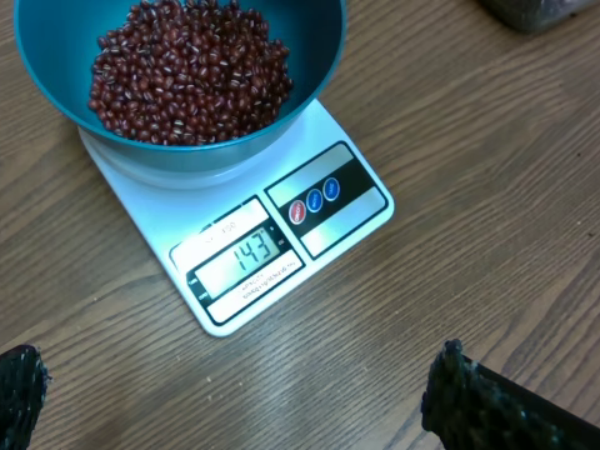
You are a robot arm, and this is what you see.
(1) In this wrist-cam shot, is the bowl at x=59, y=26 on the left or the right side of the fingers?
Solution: left
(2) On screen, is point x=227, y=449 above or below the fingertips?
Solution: below
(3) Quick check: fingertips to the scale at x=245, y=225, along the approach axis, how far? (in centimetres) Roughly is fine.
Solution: 16
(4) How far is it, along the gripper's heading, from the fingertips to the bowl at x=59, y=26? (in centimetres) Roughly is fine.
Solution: 18
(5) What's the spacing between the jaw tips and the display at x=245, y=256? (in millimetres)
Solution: 159
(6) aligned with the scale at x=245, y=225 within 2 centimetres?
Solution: no
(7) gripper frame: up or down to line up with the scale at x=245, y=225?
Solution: down
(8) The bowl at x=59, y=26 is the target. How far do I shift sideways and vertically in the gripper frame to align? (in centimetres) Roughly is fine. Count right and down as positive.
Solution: [-10, -7]
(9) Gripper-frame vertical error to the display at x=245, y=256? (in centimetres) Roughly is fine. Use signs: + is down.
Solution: 6
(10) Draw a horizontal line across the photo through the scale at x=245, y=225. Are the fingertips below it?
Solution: yes
